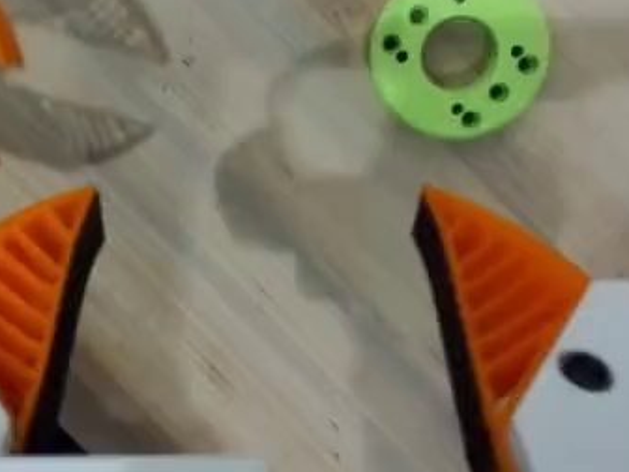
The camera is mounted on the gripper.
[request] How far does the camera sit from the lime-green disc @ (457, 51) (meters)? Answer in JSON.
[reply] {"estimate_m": 0.374}
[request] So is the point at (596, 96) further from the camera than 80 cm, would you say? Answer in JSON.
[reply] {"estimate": false}
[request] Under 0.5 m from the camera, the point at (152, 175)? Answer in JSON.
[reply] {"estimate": true}
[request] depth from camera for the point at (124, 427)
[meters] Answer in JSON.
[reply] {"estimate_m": 0.452}
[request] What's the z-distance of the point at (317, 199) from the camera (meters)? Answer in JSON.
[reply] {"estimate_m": 0.405}
